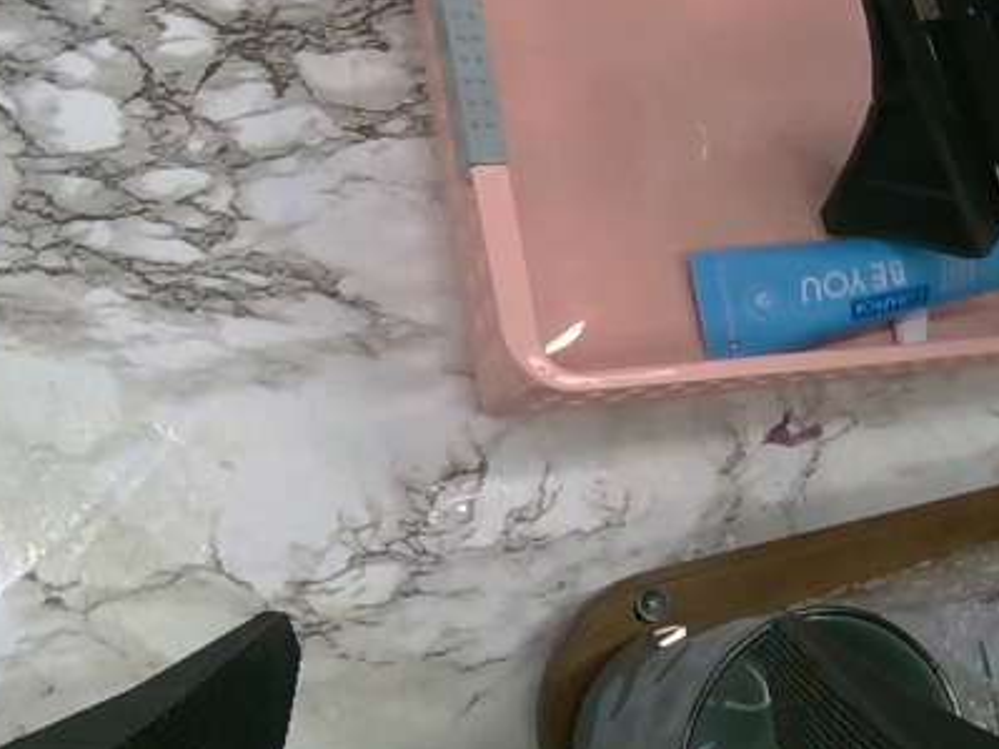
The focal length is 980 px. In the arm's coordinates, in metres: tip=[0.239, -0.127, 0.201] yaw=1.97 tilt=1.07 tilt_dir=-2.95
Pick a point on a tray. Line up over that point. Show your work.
Tray: at (712, 589)
Where the gripper would land: (356, 654)
Offset right in the picture: about 0.117 m
Offset up in the picture: about 0.022 m
Picture right, in the arm's axes = (cos(yaw), sin(yaw)) = (cos(1.97), sin(1.97)) = (-0.389, 0.921)
Picture up, in the arm's axes = (-sin(yaw), cos(yaw)) = (-0.921, -0.389)
Move = offset right * picture right + offset up * picture up = 0.117 * (-0.389, 0.921) + 0.022 * (-0.921, -0.389) = (-0.066, 0.099) m
New position = tip + move = (0.239, -0.127) + (-0.066, 0.099) = (0.173, -0.028) m
Distance to move = sqrt((-0.066)^2 + 0.099^2) = 0.119 m
Lined up before the move (within 0.02 m)? 0.119 >= 0.02, so no
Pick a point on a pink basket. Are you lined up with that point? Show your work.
Pink basket: at (674, 51)
Where the gripper would land: (356, 654)
Offset right in the picture: about 0.115 m
Offset up in the picture: about 0.236 m
Picture right, in the arm's axes = (cos(yaw), sin(yaw)) = (cos(1.97), sin(1.97)) = (-0.389, 0.921)
Picture up, in the arm's axes = (-sin(yaw), cos(yaw)) = (-0.921, -0.389)
Move = offset right * picture right + offset up * picture up = 0.115 * (-0.389, 0.921) + 0.236 * (-0.921, -0.389) = (-0.262, 0.014) m
New position = tip + move = (0.239, -0.127) + (-0.262, 0.014) = (-0.023, -0.113) m
Distance to move = sqrt((-0.262)^2 + 0.014^2) = 0.262 m
Lined up (within 0.02 m)? 0.262 >= 0.02, so no
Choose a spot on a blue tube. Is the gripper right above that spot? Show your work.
Blue tube: at (769, 299)
Where the gripper would land: (356, 654)
Offset right in the picture: about 0.146 m
Offset up in the picture: about 0.134 m
Picture right, in the arm's axes = (cos(yaw), sin(yaw)) = (cos(1.97), sin(1.97)) = (-0.389, 0.921)
Picture up, in the arm's axes = (-sin(yaw), cos(yaw)) = (-0.921, -0.389)
Move = offset right * picture right + offset up * picture up = 0.146 * (-0.389, 0.921) + 0.134 * (-0.921, -0.389) = (-0.180, 0.082) m
New position = tip + move = (0.239, -0.127) + (-0.180, 0.082) = (0.059, -0.045) m
Distance to move = sqrt((-0.180)^2 + 0.082^2) = 0.198 m
Lined up (within 0.02 m)? 0.198 >= 0.02, so no
